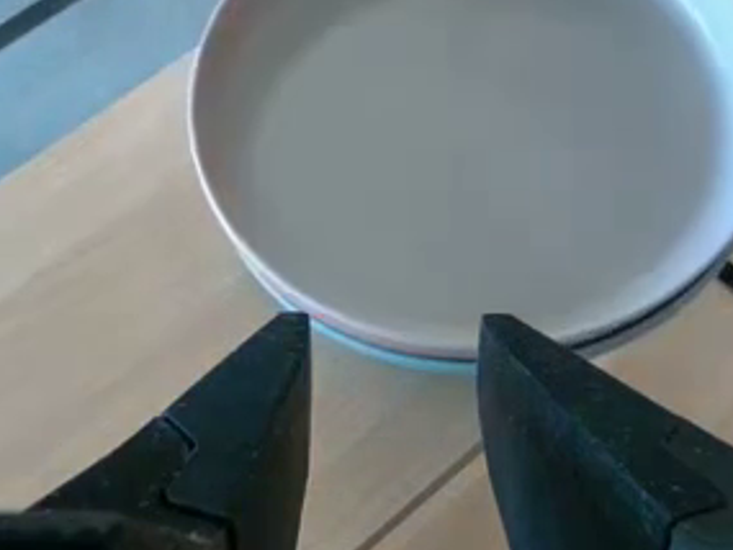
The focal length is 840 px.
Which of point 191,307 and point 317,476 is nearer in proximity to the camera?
point 317,476

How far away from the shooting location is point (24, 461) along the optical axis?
267mm

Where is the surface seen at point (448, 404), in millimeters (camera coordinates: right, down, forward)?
(25, 39, 259)

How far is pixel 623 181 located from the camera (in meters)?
0.263

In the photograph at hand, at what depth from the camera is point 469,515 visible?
1.272 ft

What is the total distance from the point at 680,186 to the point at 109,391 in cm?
19.3

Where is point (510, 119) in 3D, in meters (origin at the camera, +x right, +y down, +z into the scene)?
(0.048, -0.052, 0.277)

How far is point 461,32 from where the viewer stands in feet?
0.958

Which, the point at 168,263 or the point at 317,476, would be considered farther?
the point at 168,263

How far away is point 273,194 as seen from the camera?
26.9cm

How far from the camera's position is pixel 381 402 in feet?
0.858

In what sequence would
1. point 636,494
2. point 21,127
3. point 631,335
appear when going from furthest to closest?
point 21,127, point 631,335, point 636,494

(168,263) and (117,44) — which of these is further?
(117,44)

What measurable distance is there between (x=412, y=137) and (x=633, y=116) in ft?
0.237

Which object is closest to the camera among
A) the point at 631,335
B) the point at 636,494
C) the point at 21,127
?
the point at 636,494

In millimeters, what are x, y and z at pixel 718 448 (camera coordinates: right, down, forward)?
(29, 14, 72)

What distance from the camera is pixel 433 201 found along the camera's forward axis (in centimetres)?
26.5

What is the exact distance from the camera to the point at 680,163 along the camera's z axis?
26.2 centimetres

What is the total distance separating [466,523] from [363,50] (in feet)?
0.716

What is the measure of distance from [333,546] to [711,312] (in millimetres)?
254

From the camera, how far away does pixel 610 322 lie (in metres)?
0.237

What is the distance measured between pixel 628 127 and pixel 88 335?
0.193 m

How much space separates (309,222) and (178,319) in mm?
58
